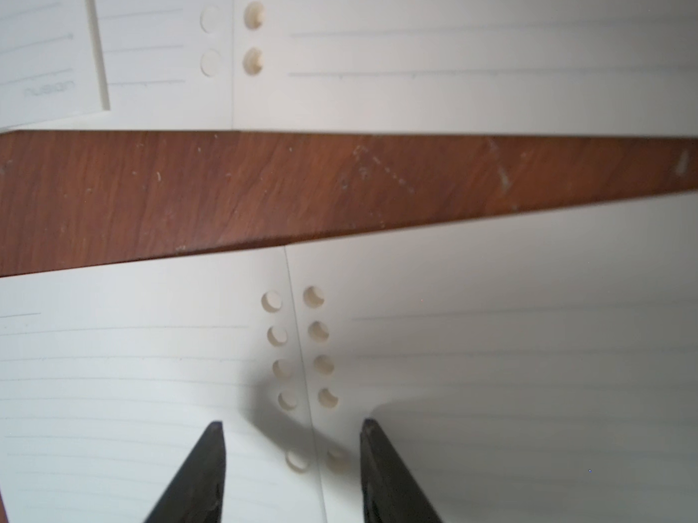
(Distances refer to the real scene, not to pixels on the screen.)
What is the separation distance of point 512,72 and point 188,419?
0.129 m

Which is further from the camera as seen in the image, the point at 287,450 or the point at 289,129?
the point at 287,450

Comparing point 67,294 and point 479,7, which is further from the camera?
point 67,294

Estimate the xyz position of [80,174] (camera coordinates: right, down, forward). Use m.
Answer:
(-0.085, -0.026, 0.095)

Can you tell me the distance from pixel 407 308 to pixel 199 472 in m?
0.061

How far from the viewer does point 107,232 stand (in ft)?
0.322

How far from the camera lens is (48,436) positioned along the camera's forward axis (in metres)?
0.120

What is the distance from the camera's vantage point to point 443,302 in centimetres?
9.0

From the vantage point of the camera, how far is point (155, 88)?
0.086m

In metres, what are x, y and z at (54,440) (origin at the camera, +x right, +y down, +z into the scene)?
(-0.118, 0.067, 0.120)

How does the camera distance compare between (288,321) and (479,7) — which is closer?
(479,7)

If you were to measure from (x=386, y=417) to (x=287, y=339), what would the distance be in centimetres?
3.5

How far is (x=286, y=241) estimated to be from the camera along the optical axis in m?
0.092

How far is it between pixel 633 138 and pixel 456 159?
3.4 cm

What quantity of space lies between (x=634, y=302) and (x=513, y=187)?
3.5 centimetres

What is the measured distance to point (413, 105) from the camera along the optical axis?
3.19 inches

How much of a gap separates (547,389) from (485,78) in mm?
71

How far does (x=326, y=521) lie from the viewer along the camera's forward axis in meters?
0.109

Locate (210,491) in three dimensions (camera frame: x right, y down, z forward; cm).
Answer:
(-3.3, 5.0, 7.6)

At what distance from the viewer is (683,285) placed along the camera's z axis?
0.084 metres

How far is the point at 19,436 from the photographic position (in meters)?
0.122
